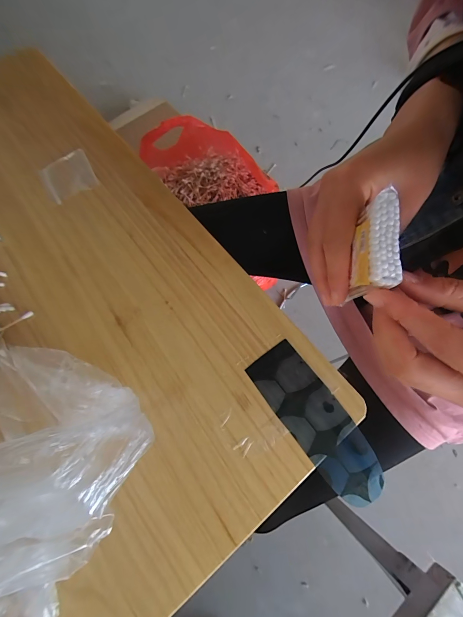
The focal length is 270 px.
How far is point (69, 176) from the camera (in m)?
0.39
